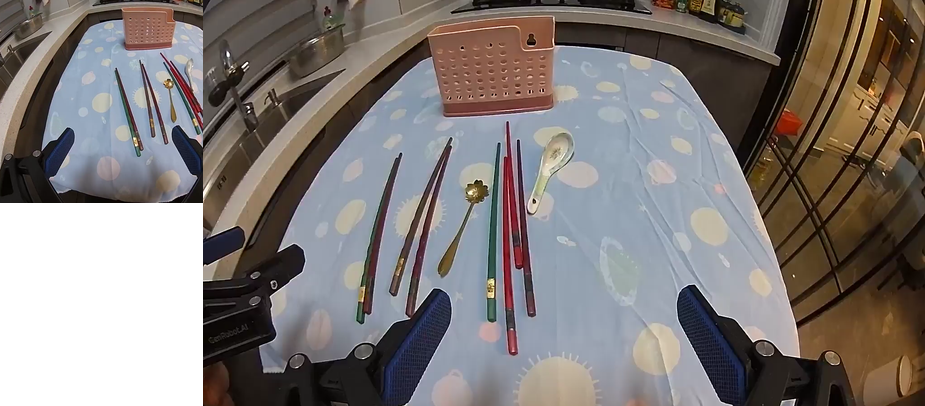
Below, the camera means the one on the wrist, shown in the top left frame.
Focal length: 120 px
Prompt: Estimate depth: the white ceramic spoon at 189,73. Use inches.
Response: 10.7 inches

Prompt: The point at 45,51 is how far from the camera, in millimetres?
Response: 398 millimetres

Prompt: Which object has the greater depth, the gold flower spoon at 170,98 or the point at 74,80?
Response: the point at 74,80

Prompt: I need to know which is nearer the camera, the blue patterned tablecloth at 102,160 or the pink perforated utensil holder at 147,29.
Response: the blue patterned tablecloth

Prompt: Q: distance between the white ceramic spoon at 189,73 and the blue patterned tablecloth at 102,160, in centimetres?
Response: 32.8 centimetres

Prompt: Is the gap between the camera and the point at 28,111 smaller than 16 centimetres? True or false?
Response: false

